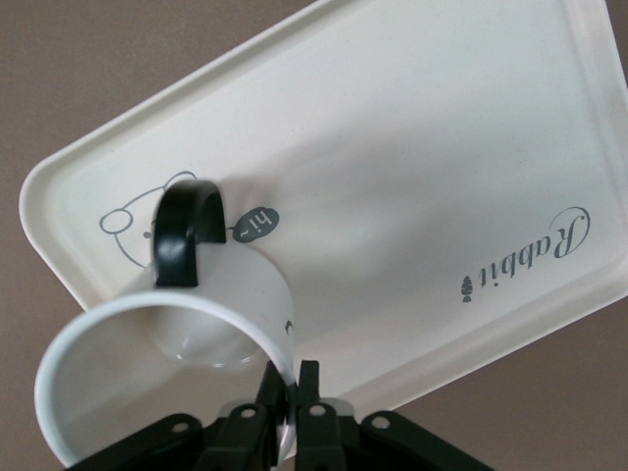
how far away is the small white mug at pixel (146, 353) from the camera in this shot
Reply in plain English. The small white mug at pixel (146, 353) appears at a camera distance of 18.7 cm.
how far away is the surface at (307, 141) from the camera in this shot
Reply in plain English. The surface at (307, 141) appears at a camera distance of 19.9 cm.
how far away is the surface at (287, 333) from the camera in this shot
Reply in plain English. The surface at (287, 333) appears at a camera distance of 15.4 cm.
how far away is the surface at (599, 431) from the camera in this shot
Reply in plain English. The surface at (599, 431) appears at a camera distance of 26.6 cm.
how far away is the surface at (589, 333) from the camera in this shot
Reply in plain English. The surface at (589, 333) appears at a camera distance of 24.3 cm.
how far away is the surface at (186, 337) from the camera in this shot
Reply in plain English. The surface at (186, 337) appears at a camera distance of 20.7 cm.
